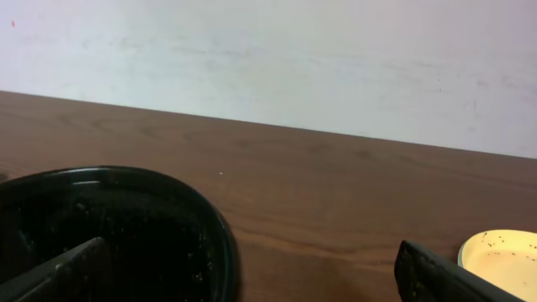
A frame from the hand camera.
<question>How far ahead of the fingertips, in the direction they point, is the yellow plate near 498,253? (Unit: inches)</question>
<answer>It's 6.8 in.</answer>
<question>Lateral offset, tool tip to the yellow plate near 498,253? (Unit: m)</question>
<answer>It's 0.272 m right.</answer>
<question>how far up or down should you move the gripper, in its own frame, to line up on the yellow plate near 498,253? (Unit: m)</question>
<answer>It's 0.154 m down.</answer>
